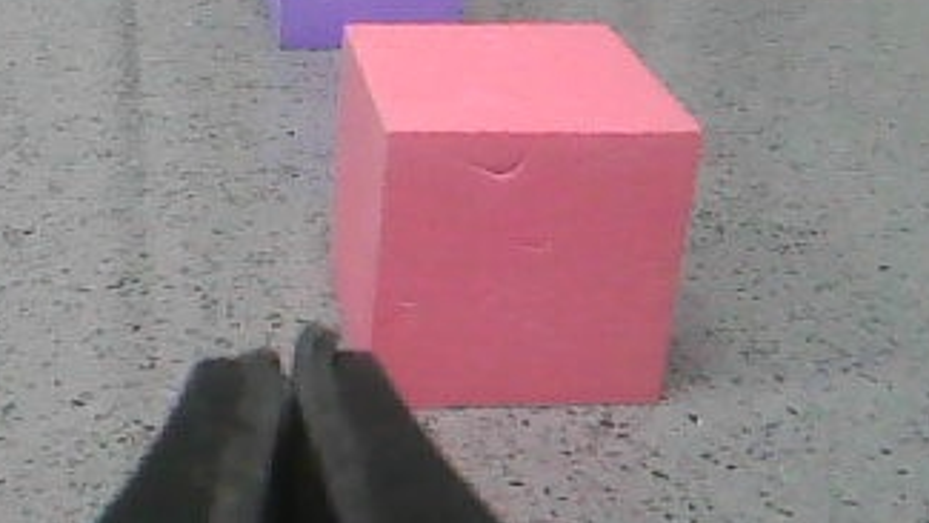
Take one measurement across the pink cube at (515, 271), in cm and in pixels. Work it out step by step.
Real span ≈ 7.9 cm
Edges: (515, 27), (515, 404)
Span in the image = 404 - 27 = 377 px
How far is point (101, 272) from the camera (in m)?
0.322
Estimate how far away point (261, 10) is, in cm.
49.9
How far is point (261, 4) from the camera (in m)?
0.506
